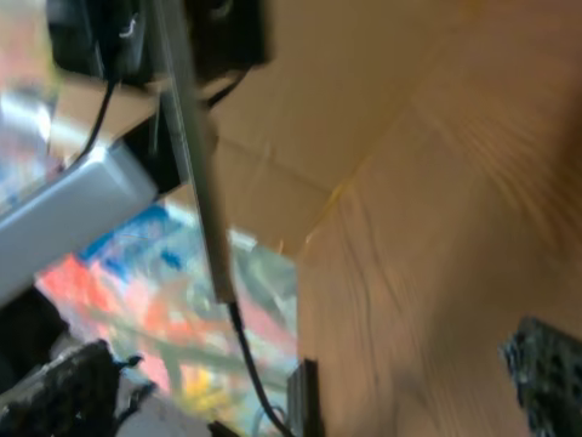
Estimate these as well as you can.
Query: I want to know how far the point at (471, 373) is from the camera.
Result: 35.0 cm.
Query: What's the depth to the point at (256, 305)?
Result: 109.6 cm.
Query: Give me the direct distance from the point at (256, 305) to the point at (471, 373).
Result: 79.6 cm.
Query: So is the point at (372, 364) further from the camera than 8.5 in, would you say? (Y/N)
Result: Y.
